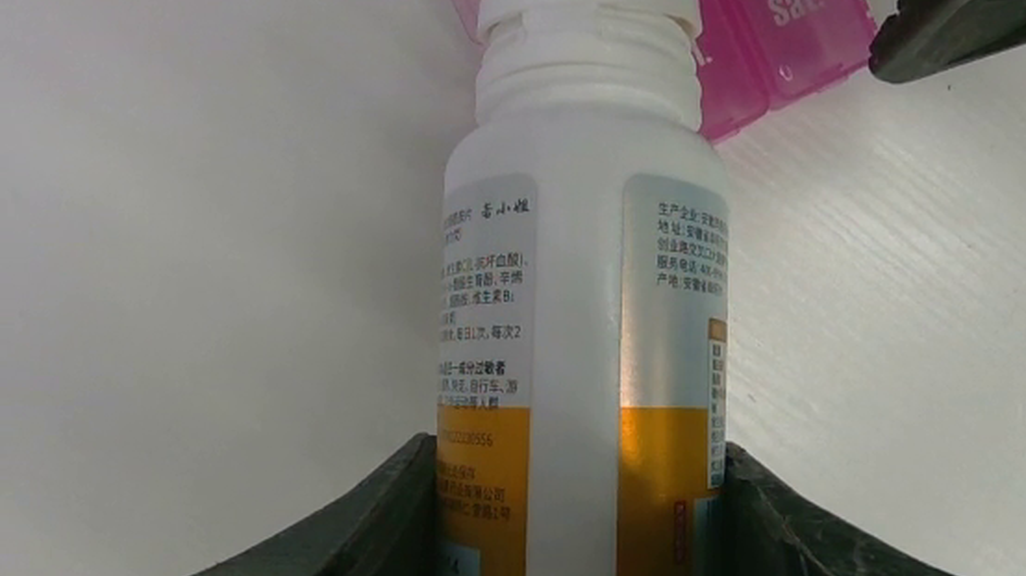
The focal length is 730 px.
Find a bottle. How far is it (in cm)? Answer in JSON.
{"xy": [578, 288], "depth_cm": 10.5}
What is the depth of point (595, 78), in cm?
11.1
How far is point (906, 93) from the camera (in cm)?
19.0
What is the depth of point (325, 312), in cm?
18.7
